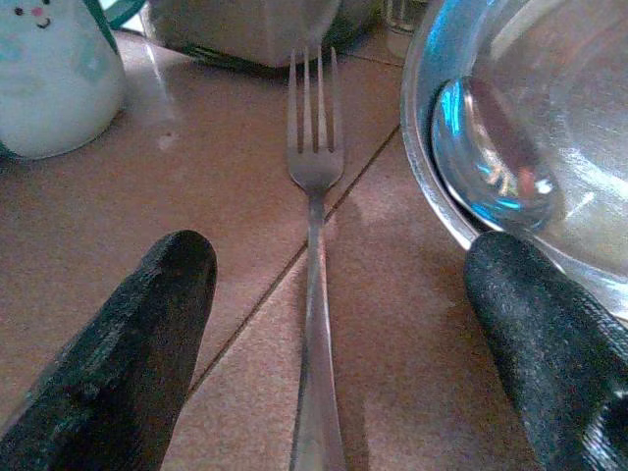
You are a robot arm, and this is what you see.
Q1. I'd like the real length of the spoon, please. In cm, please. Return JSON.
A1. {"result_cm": 5.4}

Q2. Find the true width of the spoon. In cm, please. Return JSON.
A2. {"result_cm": 2.9}

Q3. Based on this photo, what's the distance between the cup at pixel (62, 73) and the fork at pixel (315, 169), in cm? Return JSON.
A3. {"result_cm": 10.2}

